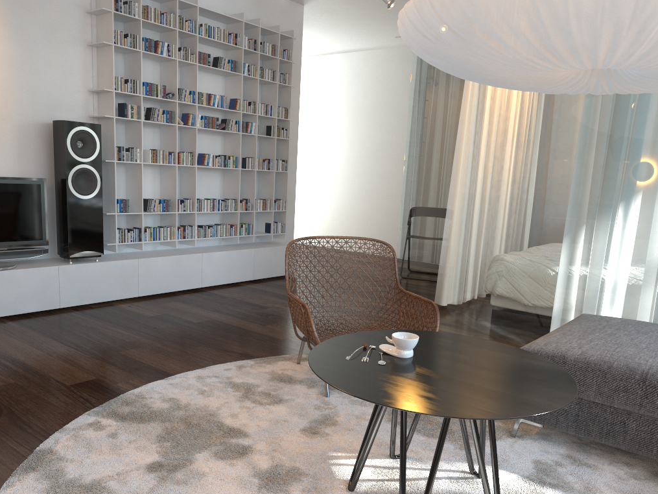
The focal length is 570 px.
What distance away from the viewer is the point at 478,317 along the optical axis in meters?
3.69

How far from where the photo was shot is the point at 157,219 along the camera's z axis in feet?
16.6

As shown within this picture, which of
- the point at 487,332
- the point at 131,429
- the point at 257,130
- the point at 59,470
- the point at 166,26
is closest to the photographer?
the point at 59,470

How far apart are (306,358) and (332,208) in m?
5.39

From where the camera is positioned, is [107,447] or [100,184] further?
[100,184]

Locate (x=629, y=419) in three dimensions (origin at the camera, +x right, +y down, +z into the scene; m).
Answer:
(1.13, 0.64, 2.11)

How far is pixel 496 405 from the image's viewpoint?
1.52 metres

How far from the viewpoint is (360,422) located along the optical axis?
2.43 meters

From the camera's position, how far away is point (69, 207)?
13.5 ft

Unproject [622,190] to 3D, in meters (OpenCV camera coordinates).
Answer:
(1.59, -0.30, 3.14)

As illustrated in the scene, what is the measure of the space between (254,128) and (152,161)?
1204 millimetres

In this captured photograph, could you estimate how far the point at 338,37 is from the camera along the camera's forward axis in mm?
7513

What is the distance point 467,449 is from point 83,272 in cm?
320

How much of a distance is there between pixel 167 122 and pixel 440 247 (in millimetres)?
2509

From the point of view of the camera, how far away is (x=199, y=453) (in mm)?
2099

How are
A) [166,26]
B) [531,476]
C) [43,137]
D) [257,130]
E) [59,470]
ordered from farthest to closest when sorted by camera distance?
[257,130]
[166,26]
[43,137]
[531,476]
[59,470]

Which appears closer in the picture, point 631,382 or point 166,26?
point 631,382

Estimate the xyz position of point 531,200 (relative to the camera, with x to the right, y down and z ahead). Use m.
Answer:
(1.21, -0.27, 3.44)

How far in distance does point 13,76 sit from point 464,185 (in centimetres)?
315

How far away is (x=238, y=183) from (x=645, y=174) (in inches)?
138

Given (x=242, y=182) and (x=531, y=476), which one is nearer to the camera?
(x=531, y=476)

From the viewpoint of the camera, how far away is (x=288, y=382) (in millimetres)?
2890

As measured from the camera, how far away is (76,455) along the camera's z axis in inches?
79.9
